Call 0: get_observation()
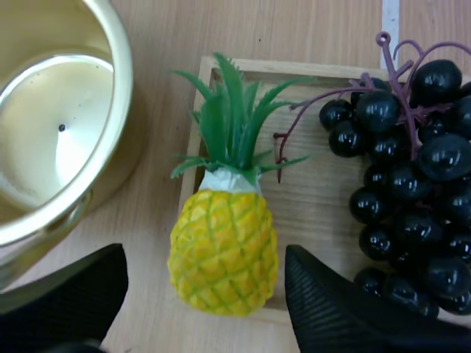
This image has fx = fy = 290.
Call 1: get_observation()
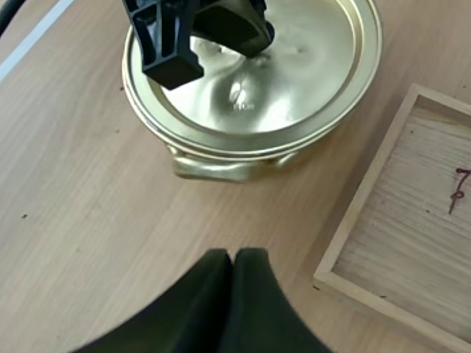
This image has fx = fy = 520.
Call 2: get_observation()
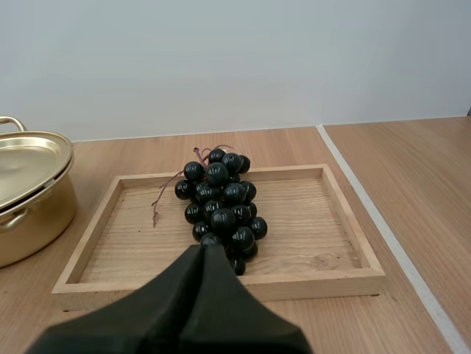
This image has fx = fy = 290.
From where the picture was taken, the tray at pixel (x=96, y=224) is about 0.283 metres away.
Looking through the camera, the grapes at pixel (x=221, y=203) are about 0.255 metres away.
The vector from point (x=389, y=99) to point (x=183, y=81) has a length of 0.332 metres.
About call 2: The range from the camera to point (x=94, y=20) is 0.376 metres.
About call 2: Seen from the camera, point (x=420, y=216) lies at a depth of 0.299 metres.
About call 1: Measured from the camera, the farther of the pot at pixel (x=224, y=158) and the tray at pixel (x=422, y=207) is the tray.
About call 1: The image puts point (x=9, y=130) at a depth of 0.424 metres.
